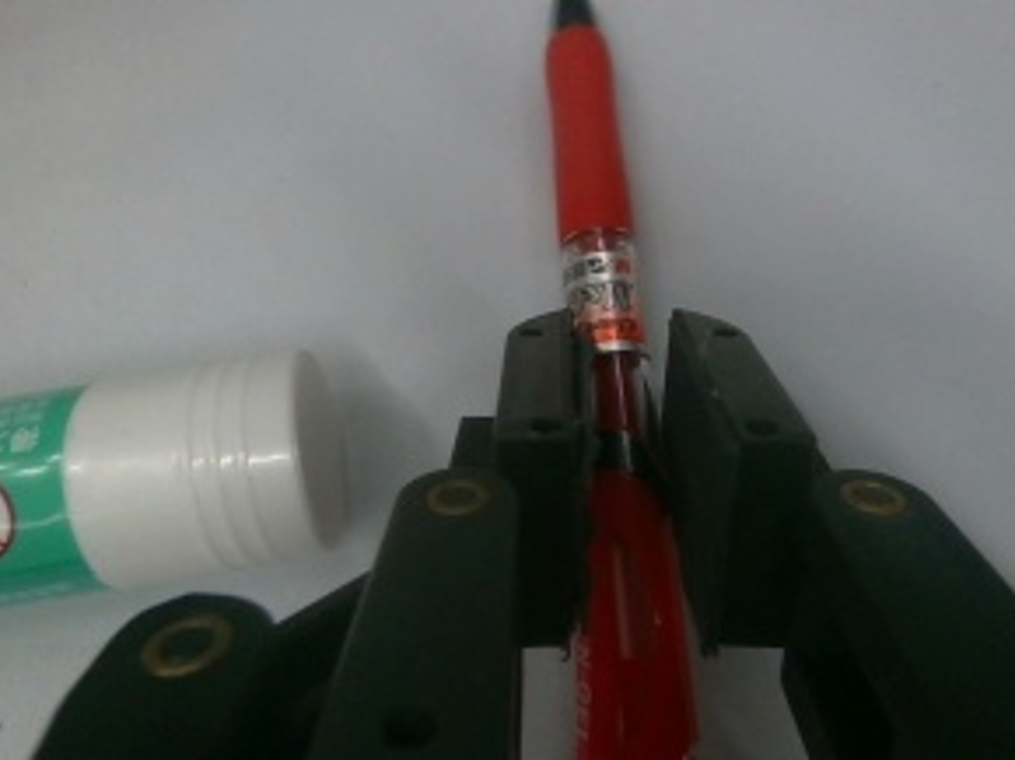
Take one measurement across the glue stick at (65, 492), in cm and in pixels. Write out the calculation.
True span ≈ 2.2 cm
Edges: (51, 393), (80, 586)
Apparent span = sqrt((80 - 51)^2 + (586 - 393)^2) = 195 px
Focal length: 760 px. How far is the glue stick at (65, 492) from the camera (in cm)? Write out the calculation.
Distance from the camera = focal length * true span / apparent span = 760 * 2.2 / 195 = 8.6 cm
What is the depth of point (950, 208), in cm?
12.7
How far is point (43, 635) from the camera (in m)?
0.10
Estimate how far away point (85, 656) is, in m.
0.10
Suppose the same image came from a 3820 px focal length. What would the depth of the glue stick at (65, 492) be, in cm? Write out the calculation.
Distance from the camera = focal length * true span / apparent span = 3820 * 2.2 / 195 = 43.1 cm
